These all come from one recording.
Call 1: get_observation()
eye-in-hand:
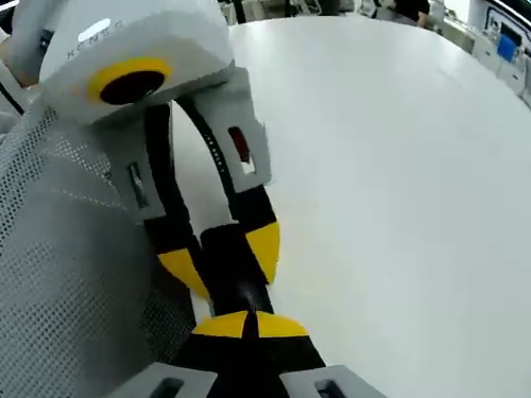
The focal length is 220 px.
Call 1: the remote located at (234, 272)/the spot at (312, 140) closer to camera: remote located at (234, 272)
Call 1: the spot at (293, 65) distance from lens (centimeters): 33.5
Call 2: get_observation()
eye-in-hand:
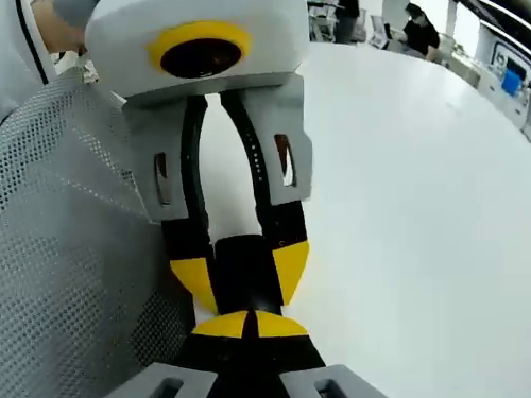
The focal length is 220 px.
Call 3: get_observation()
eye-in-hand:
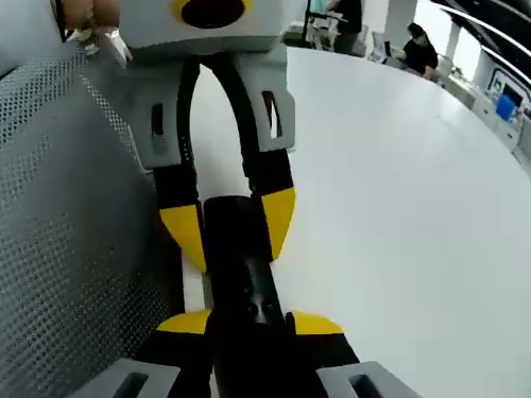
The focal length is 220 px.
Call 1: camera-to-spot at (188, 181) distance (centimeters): 21.6
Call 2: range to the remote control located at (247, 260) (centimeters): 14.7
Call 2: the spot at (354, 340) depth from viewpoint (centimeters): 12.3
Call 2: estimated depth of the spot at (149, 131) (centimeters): 9.3
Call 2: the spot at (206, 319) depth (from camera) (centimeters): 13.5
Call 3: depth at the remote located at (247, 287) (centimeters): 11.9
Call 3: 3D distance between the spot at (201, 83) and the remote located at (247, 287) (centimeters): 36.3
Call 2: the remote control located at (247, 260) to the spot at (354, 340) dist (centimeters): 9.5
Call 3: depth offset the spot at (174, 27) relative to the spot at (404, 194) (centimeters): -13.8
